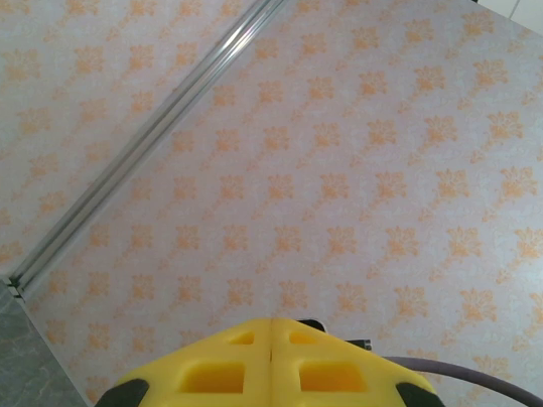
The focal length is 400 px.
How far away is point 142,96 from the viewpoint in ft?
2.336

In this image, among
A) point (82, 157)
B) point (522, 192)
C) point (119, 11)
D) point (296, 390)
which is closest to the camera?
point (296, 390)

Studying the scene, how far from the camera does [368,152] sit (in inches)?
26.79

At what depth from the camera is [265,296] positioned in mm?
675

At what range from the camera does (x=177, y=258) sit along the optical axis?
72.7 centimetres

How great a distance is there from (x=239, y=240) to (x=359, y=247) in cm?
20.7

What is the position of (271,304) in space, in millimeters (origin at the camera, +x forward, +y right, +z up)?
(670, 0, -169)

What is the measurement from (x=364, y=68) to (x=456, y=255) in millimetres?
358

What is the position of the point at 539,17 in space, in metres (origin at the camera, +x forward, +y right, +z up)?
(0.735, 0.504, 0.350)

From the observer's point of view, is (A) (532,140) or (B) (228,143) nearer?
(A) (532,140)

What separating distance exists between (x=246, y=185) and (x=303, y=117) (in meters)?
0.163

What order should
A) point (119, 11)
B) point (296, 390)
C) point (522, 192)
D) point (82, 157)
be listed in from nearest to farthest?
point (296, 390) < point (119, 11) < point (522, 192) < point (82, 157)

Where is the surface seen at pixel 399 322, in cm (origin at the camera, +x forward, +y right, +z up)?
(61.8, 19.8, -18.4)

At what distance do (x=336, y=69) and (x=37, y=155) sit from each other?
535mm

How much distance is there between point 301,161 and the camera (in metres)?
0.706

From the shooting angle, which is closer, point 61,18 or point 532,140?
point 61,18

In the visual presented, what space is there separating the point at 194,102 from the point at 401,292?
514 mm

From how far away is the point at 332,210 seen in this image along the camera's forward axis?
26.65 inches

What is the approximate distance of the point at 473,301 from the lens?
60.0cm

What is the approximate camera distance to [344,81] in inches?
28.10

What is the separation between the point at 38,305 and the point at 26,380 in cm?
23.5

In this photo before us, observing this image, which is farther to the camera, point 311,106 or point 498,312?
point 311,106

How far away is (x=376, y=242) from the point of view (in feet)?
2.132
